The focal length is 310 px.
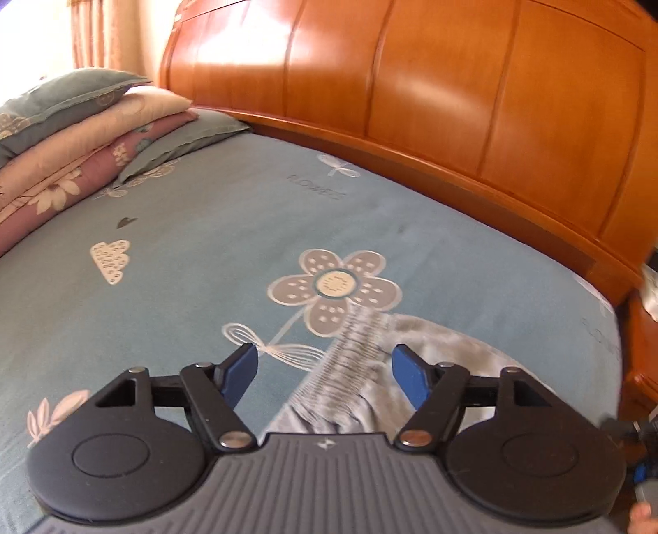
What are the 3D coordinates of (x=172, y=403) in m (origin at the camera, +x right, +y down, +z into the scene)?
(-0.048, 0.040, 0.082)

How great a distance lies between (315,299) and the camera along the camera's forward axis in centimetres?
35.5

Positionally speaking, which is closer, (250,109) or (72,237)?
(72,237)

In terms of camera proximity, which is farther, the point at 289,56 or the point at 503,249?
the point at 289,56

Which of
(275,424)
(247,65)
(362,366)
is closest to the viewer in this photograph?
(275,424)

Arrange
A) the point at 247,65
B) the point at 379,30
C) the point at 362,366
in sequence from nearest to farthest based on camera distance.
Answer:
1. the point at 362,366
2. the point at 379,30
3. the point at 247,65

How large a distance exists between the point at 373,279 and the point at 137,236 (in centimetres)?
37.5

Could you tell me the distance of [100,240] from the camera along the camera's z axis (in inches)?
16.61

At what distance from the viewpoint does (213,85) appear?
2.750 ft

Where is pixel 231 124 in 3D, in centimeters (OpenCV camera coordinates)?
(-26.7, -43.5, 76.3)

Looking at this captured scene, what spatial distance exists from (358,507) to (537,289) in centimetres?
44.6

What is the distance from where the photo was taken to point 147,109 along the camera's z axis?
1.996 feet

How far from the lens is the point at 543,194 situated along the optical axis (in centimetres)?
41.1

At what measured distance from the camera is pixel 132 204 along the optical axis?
502 millimetres

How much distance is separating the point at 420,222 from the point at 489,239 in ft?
0.39

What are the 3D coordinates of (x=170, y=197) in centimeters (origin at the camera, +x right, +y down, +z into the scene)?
(-29.6, -15.3, 51.7)

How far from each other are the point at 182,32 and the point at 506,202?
131.3 cm

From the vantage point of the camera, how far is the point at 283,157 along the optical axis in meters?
0.64

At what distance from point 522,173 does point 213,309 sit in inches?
20.57

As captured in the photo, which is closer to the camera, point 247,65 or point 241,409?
point 241,409

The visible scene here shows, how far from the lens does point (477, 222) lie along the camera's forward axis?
1.574 feet

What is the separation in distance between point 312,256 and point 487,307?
23.8 centimetres

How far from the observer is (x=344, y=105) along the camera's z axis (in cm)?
59.6
